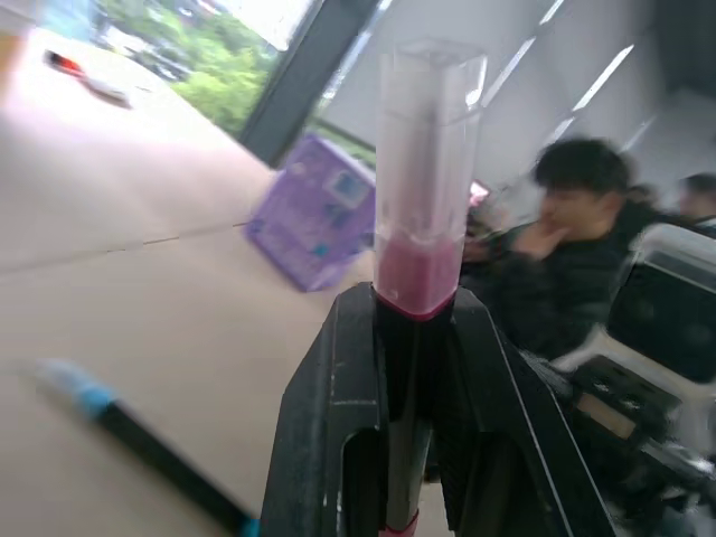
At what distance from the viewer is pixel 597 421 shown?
0.16 metres

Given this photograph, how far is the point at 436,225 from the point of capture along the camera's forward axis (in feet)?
0.21

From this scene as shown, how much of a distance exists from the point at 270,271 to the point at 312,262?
0.130 feet

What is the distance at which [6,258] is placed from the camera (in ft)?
0.75

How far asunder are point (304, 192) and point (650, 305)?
1.002ft

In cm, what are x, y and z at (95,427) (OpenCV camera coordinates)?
(-11.0, 6.6, 18.3)

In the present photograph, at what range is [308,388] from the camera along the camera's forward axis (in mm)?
65

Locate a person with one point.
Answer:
[581,257]

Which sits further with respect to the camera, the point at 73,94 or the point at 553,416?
the point at 73,94

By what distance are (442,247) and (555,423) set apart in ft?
0.10

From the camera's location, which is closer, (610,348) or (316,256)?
(610,348)

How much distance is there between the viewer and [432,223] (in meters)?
0.06

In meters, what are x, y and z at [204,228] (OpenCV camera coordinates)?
(-0.136, -0.038, 0.391)

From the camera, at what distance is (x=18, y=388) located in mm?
176

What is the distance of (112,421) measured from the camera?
18.9cm

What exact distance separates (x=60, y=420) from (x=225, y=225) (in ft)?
0.87

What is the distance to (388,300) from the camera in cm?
7.0

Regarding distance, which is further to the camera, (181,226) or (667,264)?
(181,226)

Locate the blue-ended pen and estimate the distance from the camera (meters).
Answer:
[112, 418], 0.189 meters
